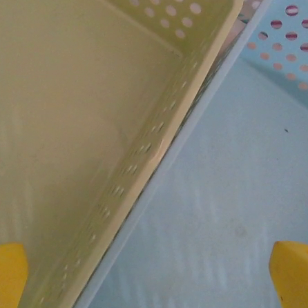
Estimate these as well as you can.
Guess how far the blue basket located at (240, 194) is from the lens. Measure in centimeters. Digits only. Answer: 23.7
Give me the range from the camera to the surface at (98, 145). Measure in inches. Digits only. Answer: 8.6
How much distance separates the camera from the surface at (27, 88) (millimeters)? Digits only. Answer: 209
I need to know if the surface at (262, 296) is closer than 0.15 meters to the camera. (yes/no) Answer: No.
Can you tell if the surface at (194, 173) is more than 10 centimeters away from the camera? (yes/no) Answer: Yes.
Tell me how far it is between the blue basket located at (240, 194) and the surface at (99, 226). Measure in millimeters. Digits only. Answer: 136
